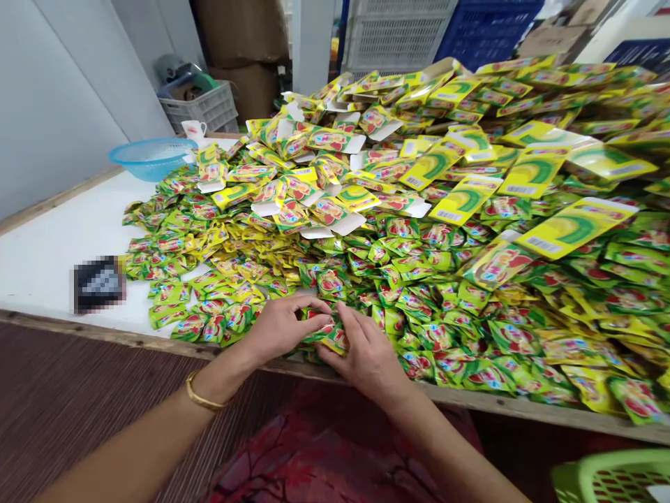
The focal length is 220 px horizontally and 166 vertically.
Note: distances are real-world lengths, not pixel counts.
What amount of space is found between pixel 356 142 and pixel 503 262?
41.5 cm

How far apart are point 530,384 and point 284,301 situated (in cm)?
35.6

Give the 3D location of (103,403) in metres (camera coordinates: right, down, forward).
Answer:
(-0.855, 0.753, 0.659)

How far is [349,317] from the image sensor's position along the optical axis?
0.285 meters

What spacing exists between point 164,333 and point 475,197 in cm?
60.3

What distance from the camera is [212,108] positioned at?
1.367 metres

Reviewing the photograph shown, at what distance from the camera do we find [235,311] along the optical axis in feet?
1.132

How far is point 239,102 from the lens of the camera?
178.5 cm

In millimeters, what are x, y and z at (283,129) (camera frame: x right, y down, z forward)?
(-119, -362, 479)

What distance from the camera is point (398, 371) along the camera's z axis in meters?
0.261

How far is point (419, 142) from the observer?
1.606ft

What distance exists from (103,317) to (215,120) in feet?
6.167

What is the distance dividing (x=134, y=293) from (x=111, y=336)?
4.22 inches

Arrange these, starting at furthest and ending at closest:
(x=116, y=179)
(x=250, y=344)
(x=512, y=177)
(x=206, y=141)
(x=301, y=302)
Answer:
(x=206, y=141) > (x=116, y=179) > (x=512, y=177) > (x=301, y=302) > (x=250, y=344)

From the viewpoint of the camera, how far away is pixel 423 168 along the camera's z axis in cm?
45.7

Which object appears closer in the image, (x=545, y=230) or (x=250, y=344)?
(x=250, y=344)

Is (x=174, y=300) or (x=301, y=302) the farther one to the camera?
(x=174, y=300)

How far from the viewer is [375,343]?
0.270m

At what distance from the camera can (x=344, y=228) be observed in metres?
0.395

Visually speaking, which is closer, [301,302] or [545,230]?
[301,302]

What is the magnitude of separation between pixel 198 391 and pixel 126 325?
0.256 m

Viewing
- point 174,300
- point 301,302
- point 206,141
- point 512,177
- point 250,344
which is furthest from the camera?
point 206,141

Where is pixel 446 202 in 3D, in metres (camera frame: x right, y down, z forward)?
(0.187, -0.113, 0.428)
